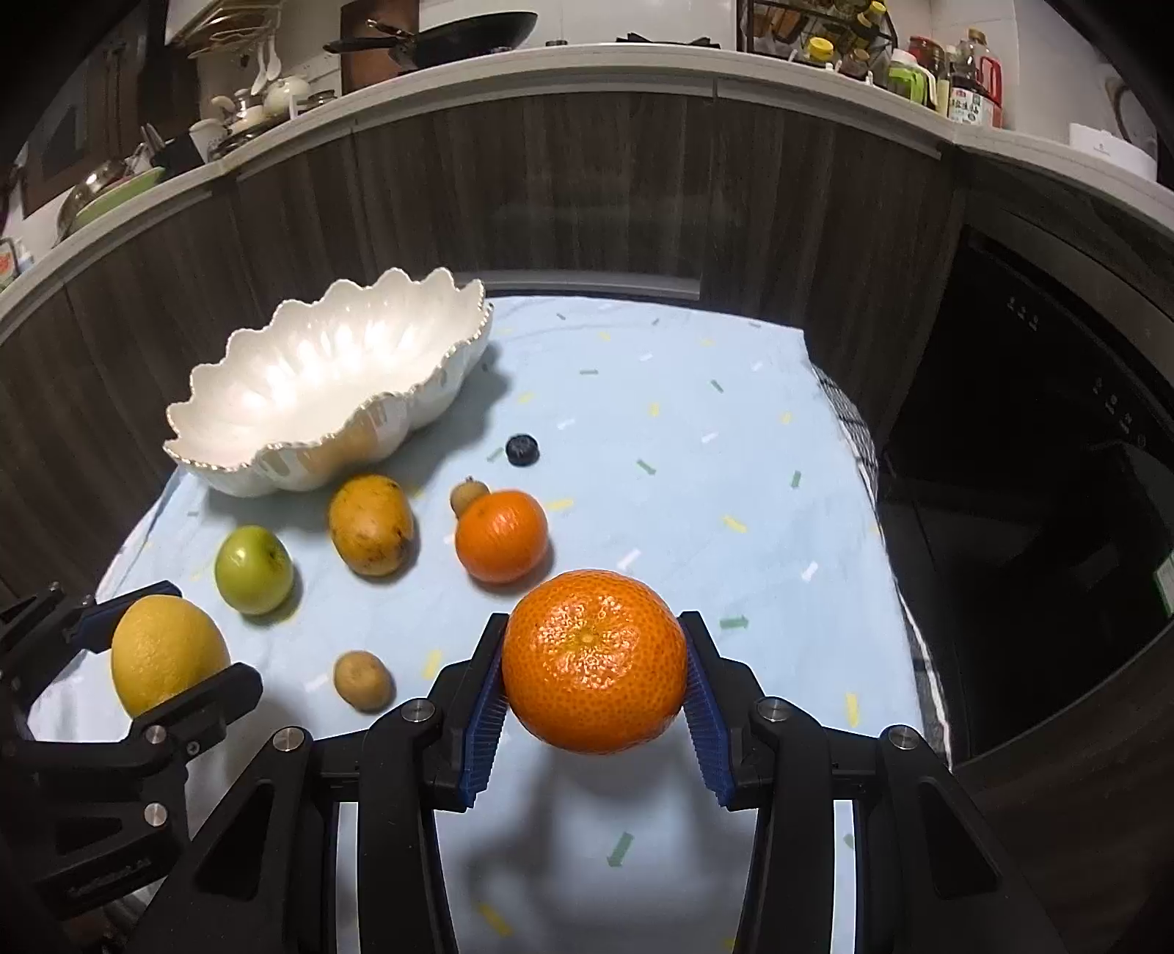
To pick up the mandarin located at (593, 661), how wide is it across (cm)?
4.2 cm wide.
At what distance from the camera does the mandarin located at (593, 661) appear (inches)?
3.5 in.
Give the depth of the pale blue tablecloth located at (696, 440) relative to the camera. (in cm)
Roughly 29.3 cm.
